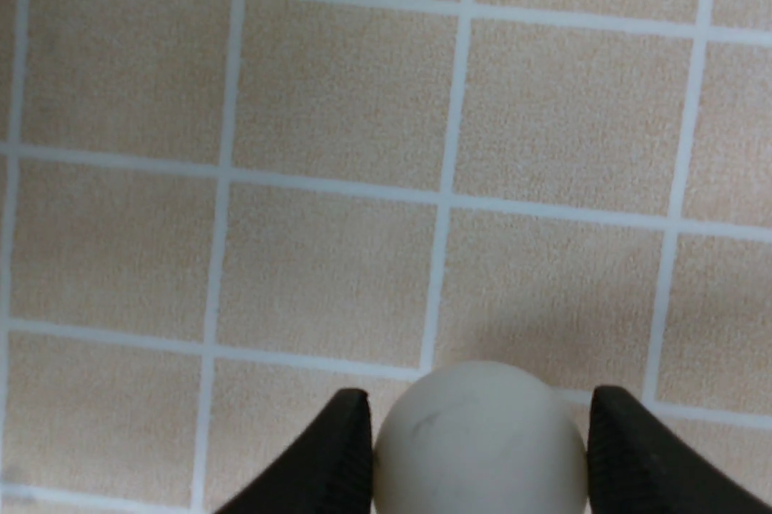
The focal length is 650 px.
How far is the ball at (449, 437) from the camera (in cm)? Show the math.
Real span: about 3.5 cm
Endpoints: (377, 437), (581, 437)
Apparent span = 581 - 377 = 204 px
Depth = focal length * real span / apparent span = 650 * 3.5 / 204 = 11.2 cm
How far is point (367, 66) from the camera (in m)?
0.14
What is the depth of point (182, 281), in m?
0.14
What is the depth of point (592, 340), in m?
0.14
